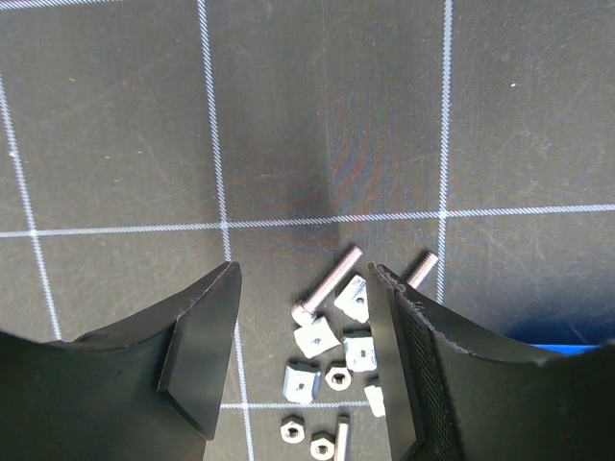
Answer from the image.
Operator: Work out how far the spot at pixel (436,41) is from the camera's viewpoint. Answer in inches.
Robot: 6.5
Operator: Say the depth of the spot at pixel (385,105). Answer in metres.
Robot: 0.173
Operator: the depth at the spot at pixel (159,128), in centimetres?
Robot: 18.1
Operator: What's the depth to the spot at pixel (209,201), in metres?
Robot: 0.188
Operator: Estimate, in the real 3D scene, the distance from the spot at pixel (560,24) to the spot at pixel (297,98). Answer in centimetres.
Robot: 11.9
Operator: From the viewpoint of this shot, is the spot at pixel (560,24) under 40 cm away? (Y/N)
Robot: Y
